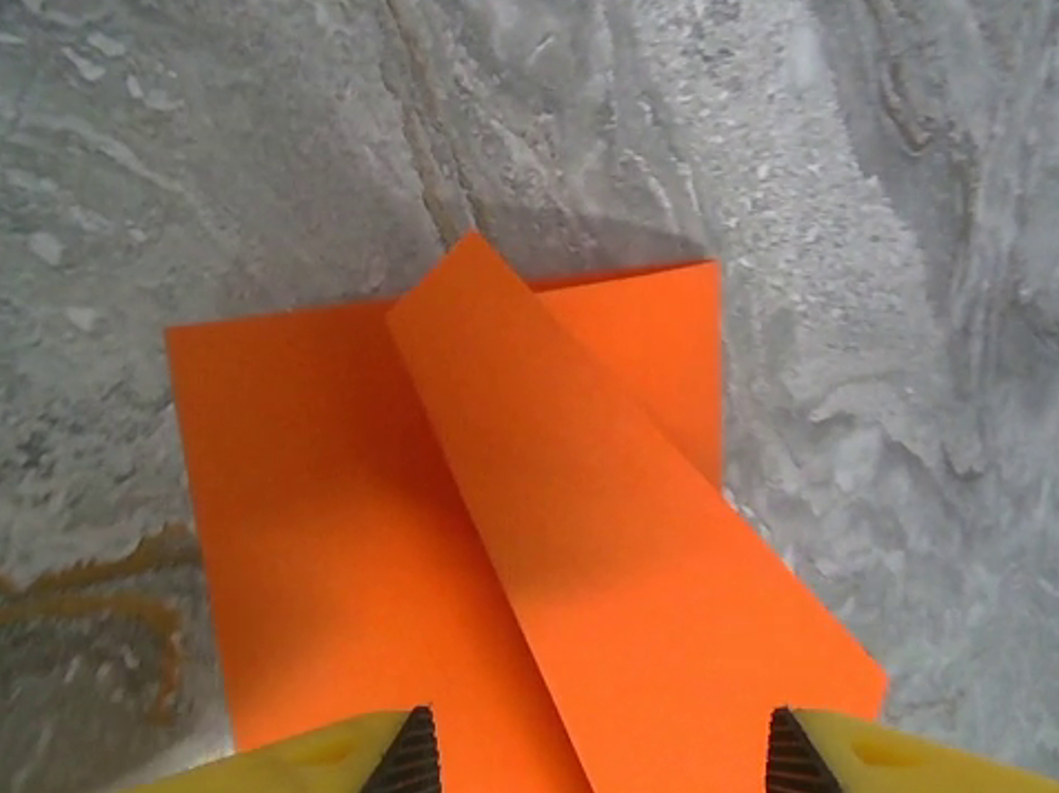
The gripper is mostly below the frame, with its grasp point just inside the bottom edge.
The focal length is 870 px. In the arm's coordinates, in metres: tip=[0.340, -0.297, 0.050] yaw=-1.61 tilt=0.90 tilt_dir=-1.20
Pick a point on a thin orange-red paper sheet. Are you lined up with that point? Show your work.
Thin orange-red paper sheet: at (462, 512)
Spot straight below the gripper: (421, 678)
Gap right in the image ≈ 0.007 m
Gap up in the image ≈ 0.021 m
Image right, in the arm's axes = (cos(yaw), sin(yaw)) = (cos(-1.61), sin(-1.61)) = (-0.039, -0.999)
Image up, in the arm's axes = (-sin(yaw), cos(yaw)) = (0.999, -0.039)
Move = gap right * image right + gap up * image up = 0.007 * (-0.039, -0.999) + 0.021 * (0.999, -0.039) = (0.021, -0.008) m
New position = tip + move = (0.340, -0.297) + (0.021, -0.008) = (0.361, -0.305) m
Distance to move = sqrt(0.021^2 + (-0.008)^2) = 0.022 m
Lined up (within 0.02 m)? 0.022 >= 0.02, so no
